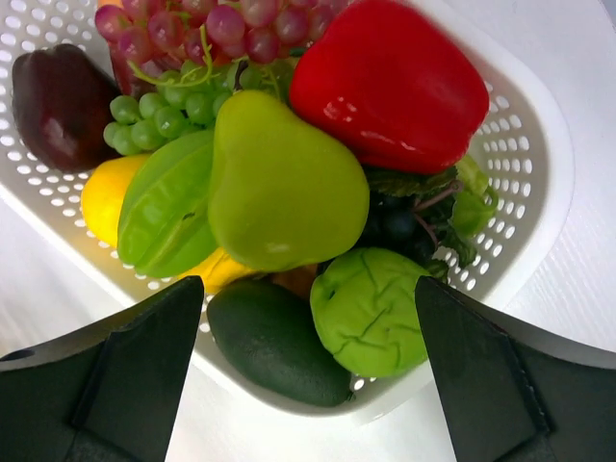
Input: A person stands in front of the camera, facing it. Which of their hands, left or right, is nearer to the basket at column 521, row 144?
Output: Left.
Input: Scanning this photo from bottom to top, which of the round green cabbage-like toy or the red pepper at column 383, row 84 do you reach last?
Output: The red pepper.
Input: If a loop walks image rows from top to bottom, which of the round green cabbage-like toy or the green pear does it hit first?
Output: The green pear.
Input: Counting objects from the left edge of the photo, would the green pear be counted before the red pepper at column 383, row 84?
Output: Yes.
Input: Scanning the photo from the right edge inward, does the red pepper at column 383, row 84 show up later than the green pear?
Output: No.
